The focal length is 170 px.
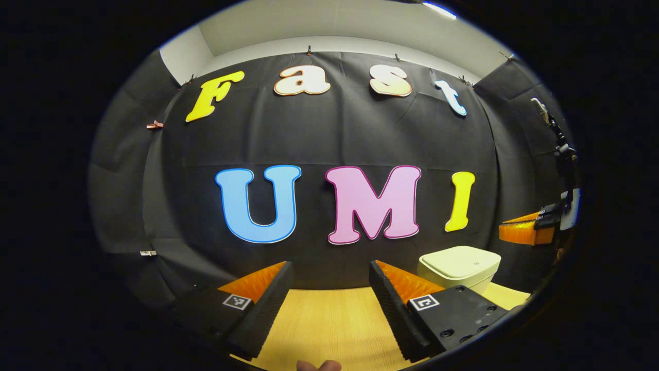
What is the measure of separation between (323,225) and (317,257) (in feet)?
0.49

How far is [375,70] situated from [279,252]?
0.99 metres

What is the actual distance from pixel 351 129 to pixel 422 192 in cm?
39.0

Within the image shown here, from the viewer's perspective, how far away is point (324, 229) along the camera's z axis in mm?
561

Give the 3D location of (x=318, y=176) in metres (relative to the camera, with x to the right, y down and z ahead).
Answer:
(-0.040, -0.053, 0.553)

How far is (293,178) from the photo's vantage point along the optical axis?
0.54 m

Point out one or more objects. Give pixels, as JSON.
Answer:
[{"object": "bin", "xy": [460, 270]}]

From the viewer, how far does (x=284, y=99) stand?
54.6cm

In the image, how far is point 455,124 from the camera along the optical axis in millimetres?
581

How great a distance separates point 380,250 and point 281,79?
907 mm

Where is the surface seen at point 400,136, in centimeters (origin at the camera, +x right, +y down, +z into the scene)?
(27.4, -24.3, 57.7)

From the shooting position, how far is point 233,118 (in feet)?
1.74

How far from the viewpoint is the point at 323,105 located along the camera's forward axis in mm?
554

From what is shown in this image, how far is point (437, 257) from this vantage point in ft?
1.21

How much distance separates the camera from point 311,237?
22.07 inches
